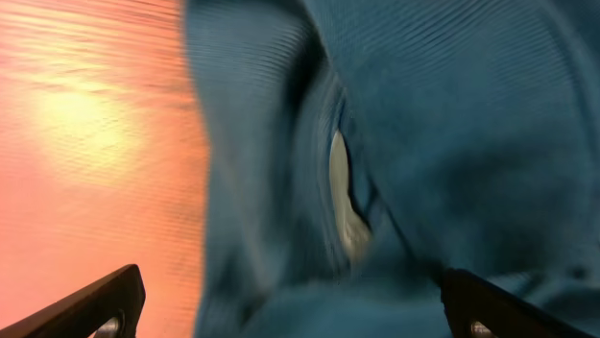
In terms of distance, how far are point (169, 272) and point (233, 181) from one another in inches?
2.18

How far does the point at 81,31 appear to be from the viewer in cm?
14.0

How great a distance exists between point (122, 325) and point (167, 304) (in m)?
0.07

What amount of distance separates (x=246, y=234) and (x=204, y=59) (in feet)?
0.28

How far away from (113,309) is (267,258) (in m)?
0.08

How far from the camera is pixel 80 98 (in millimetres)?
142

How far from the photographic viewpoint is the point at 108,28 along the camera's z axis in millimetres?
142

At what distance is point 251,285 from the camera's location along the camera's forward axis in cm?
15.0

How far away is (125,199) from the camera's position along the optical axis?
147 millimetres

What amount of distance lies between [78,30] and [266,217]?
12.2 cm

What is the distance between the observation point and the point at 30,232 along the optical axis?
143 millimetres

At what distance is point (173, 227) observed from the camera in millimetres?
150

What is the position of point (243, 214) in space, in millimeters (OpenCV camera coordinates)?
(-27, 22, 148)

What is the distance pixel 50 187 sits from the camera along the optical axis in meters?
0.14

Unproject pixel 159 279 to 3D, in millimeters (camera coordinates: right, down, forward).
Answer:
(-68, 54, 151)

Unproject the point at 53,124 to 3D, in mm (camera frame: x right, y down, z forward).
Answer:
(-113, -21, 141)

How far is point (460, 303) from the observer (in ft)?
0.28

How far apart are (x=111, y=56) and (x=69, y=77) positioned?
0.02 meters
